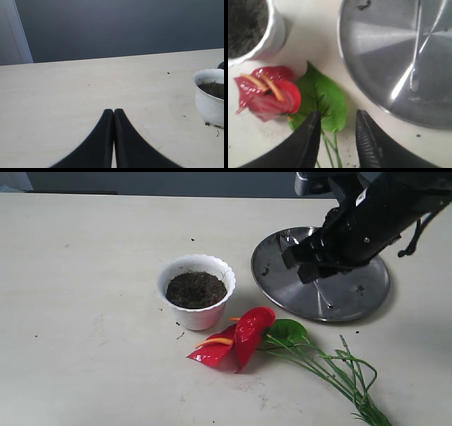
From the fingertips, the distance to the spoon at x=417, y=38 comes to 18.6 cm.
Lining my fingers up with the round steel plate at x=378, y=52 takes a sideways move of 5.8 cm to the right.
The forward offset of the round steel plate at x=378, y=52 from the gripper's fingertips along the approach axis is 14.3 cm.
